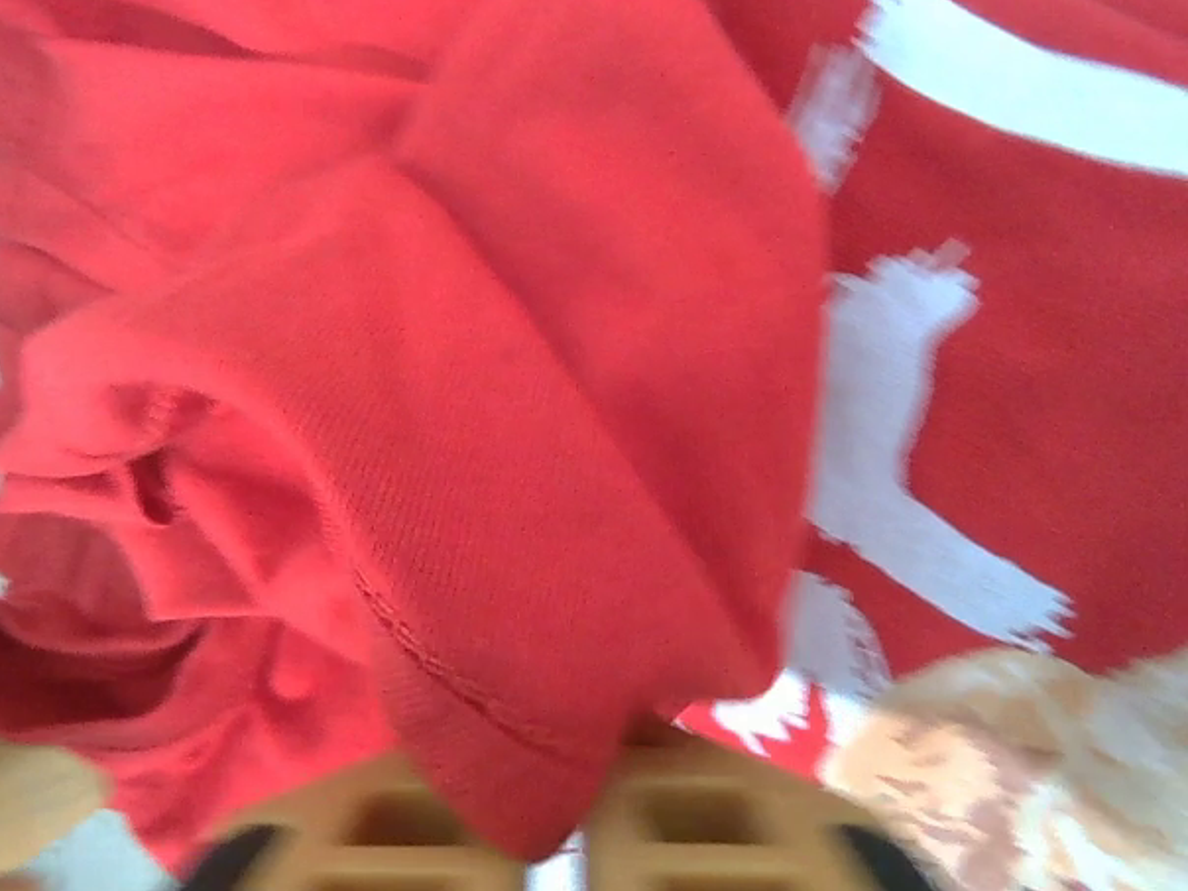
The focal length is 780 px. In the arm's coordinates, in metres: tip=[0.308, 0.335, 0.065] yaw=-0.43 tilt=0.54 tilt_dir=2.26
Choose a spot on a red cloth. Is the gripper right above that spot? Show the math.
Red cloth: at (398, 414)
Where the gripper would land: (670, 619)
Offset right in the image ≈ -0.010 m
Offset up in the image ≈ 0.042 m
Image right, in the arm's axes = (cos(yaw), sin(yaw)) = (cos(-0.43), sin(-0.43)) = (0.909, -0.417)
Image up, in the arm's axes = (-sin(yaw), cos(yaw)) = (0.417, 0.909)
Move = offset right * image right + offset up * image up = -0.010 * (0.909, -0.417) + 0.042 * (0.417, 0.909) = (0.008, 0.042) m
Target = tip + move = (0.308, 0.335) + (0.008, 0.042) = (0.316, 0.377) m
Length of the move = sqrt(0.008^2 + 0.042^2) = 0.043 m
Lined up (within 0.02 m)? 0.043 >= 0.02, so no
